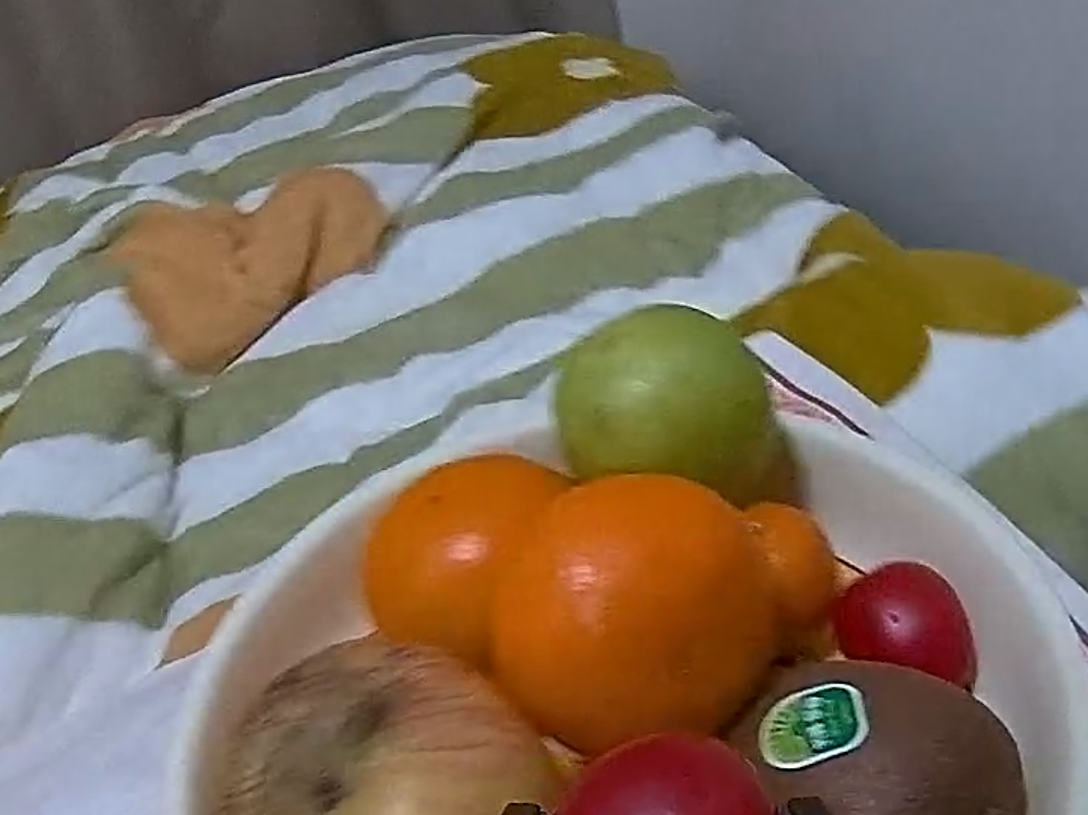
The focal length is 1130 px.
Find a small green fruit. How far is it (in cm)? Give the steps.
Pixel: (668, 399)
Edge pixels: (558, 381), (772, 414)
Apparent size = √((772 − 558)² + (414 − 381)²) = 217 px
Real size ≈ 5.1 cm
Depth = focal length × real size ÷ apparent size = 1130 × 5.1 ÷ 217 = 26.6 cm
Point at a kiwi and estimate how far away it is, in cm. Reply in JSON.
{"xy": [895, 760], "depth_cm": 20.7}
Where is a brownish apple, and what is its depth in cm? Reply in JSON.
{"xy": [365, 767], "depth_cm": 18.7}
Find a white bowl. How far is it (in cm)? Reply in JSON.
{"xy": [1039, 624], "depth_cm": 24.2}
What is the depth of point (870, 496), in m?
0.28
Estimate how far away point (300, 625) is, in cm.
27.0
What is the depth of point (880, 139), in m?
0.95
